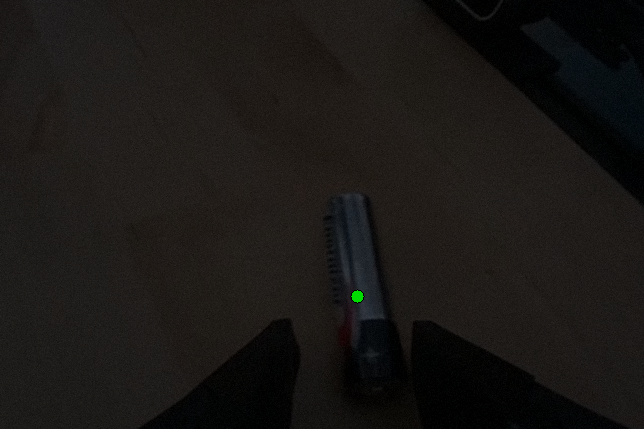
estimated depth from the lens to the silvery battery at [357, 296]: 11 cm.
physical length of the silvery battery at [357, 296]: 5 cm.
